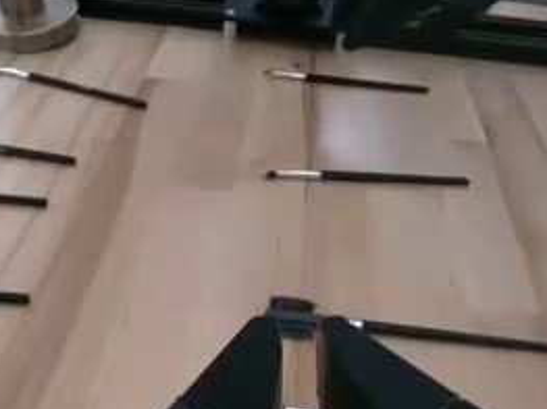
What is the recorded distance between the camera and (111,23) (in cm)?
64.6

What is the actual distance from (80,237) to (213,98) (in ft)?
0.651

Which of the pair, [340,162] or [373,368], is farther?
[340,162]

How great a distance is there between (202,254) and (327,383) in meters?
0.293

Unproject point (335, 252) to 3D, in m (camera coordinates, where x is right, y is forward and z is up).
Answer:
(0.036, 0.398, -0.028)

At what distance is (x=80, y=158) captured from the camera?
452mm

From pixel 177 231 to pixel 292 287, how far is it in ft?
0.259

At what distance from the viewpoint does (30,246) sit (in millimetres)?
375

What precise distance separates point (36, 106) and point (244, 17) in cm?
22.4

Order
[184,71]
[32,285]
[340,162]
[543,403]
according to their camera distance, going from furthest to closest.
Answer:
[184,71]
[340,162]
[32,285]
[543,403]

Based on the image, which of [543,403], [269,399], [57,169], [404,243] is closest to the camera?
[269,399]

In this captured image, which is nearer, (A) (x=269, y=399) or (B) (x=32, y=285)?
(A) (x=269, y=399)

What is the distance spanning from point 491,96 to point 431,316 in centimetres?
29.8

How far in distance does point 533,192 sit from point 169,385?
0.298 meters

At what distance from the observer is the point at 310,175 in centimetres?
46.1

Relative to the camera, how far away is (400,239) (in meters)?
0.414

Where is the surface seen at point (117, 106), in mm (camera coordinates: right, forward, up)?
(-120, 514, 74)

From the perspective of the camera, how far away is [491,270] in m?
0.399

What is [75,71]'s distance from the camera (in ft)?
1.826

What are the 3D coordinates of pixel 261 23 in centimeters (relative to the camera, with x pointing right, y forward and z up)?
(-1.3, 63.8, 16.8)

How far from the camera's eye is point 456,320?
0.362m

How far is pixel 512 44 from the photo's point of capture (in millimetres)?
654

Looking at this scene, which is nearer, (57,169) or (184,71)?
(57,169)
